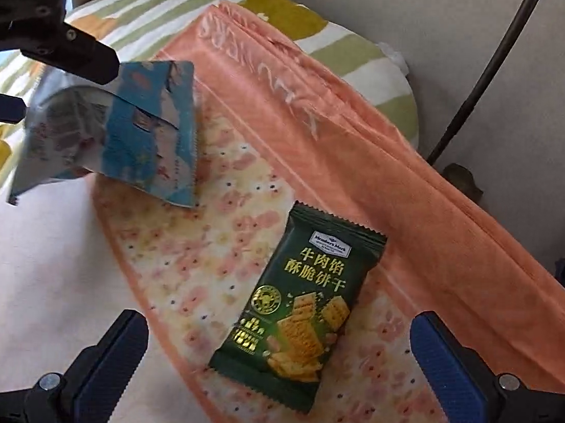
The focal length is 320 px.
(1) With the gripper opened to 3 in, will the green biscuit packet seen at (277,348) fit between the fingers? Return a boolean.
Solution: true
